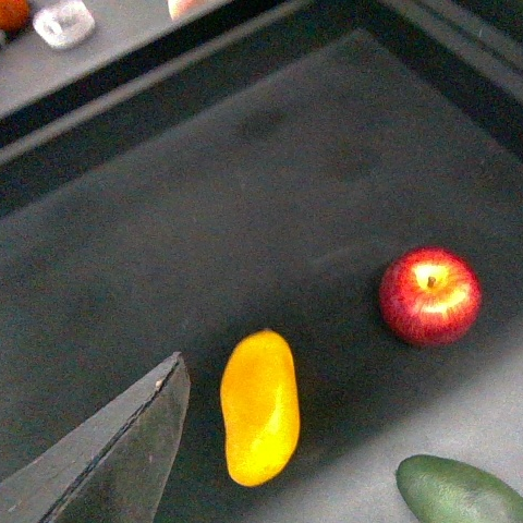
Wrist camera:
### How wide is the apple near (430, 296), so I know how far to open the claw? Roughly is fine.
~8 centimetres

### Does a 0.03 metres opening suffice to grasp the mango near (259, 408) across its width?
nope

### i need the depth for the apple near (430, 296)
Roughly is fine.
~33 centimetres

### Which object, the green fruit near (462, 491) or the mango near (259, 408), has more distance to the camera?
the mango

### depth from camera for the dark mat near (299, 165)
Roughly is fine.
~50 centimetres

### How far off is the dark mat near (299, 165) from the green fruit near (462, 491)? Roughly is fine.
~37 centimetres

